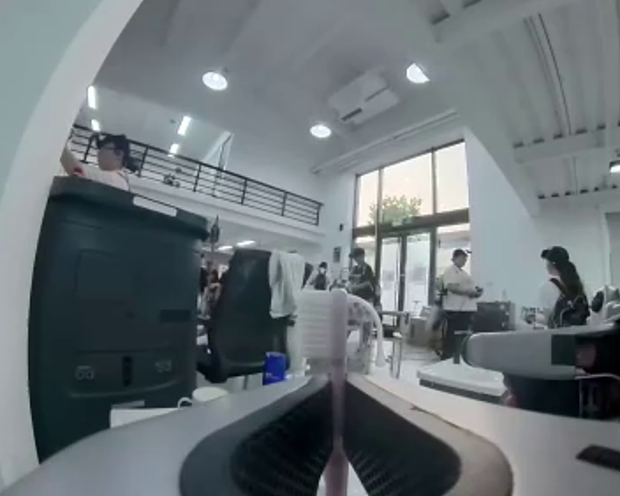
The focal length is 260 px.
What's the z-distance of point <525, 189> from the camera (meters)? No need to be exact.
2.9 metres
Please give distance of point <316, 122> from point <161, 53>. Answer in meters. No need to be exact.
3.9 metres
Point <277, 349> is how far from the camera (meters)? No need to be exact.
1.3 metres
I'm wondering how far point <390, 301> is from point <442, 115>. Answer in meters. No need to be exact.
4.3 metres
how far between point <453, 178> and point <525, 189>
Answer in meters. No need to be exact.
2.4 metres
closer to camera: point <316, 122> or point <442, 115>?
point <442, 115>
